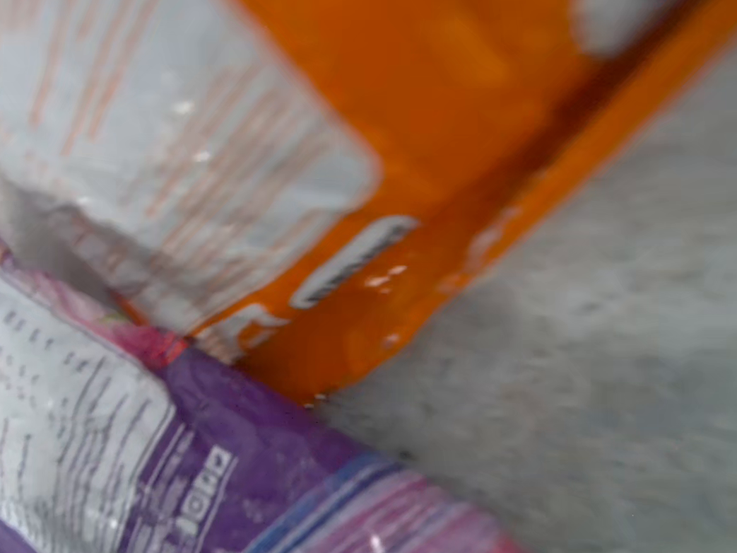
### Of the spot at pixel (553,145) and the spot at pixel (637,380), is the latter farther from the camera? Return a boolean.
True

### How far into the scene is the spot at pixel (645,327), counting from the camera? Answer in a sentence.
From where the picture was taken, the spot at pixel (645,327) is about 3.2 inches away.

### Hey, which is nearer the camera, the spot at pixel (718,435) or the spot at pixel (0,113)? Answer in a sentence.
Of the spot at pixel (718,435) and the spot at pixel (0,113), the shallower in depth is the spot at pixel (0,113).

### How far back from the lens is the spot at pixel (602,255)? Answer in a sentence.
The camera sees the spot at pixel (602,255) at a depth of 3.1 inches.

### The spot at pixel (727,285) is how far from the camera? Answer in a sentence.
As far as I can tell, the spot at pixel (727,285) is 3.0 inches from the camera.

